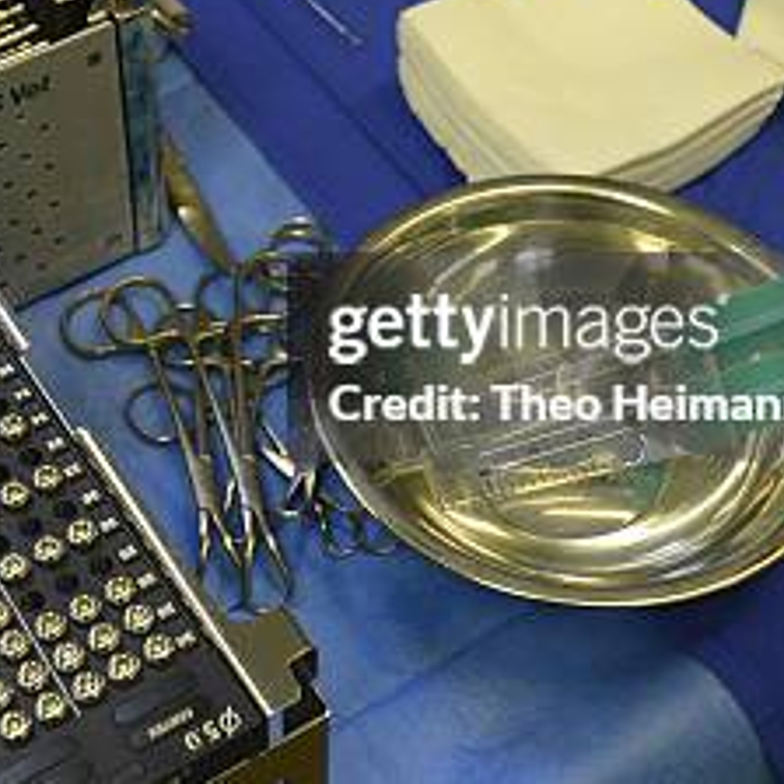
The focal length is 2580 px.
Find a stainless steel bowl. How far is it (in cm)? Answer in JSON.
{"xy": [603, 509], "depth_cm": 71.4}
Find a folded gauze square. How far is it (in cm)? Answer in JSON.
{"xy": [582, 71], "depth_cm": 82.8}
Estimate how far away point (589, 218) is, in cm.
76.2
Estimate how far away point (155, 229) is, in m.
0.808
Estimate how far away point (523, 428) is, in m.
0.713
